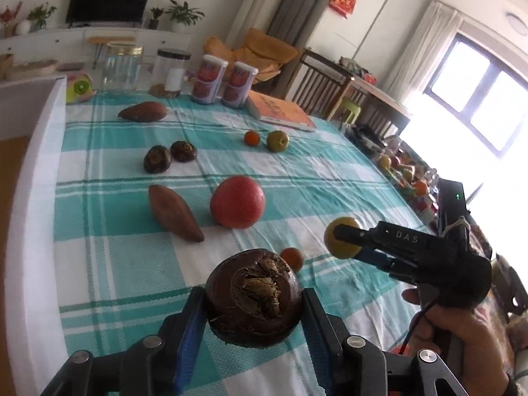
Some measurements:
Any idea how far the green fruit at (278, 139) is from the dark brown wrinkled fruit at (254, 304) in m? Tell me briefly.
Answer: Close to 0.453 metres.
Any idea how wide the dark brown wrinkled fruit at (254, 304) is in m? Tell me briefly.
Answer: I'd say 0.044 metres.
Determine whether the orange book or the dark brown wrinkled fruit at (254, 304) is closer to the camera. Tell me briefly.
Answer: The closer one is the dark brown wrinkled fruit.
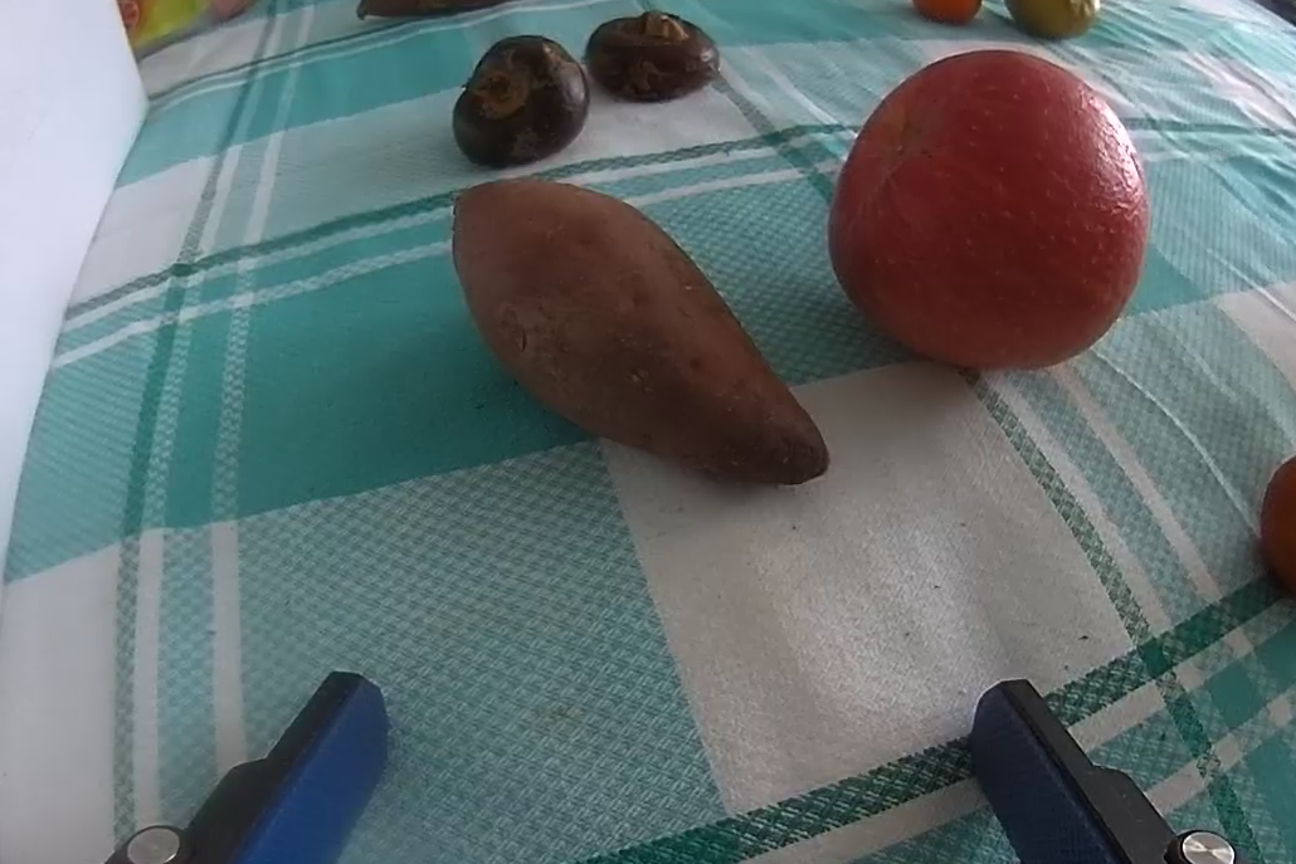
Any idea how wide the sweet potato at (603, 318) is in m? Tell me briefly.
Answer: I'd say 0.035 metres.
